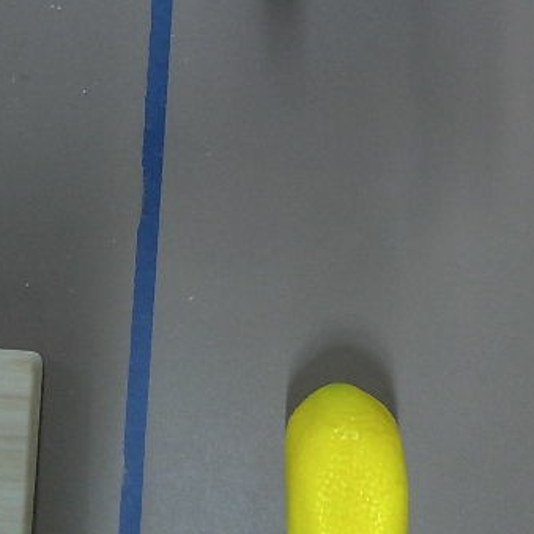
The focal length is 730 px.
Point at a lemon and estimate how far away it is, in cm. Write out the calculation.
Location: (347, 485)
Opposite edges: (287, 479), (407, 479)
Size in the image = 407 - 287 = 120 px
True size ≈ 5.1 cm
Distance from the camera = focal length · true size / size in the image = 730 · 5.1 / 120 = 31.0 cm
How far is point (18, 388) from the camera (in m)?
0.336
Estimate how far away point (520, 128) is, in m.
0.348
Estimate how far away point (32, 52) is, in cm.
34.8
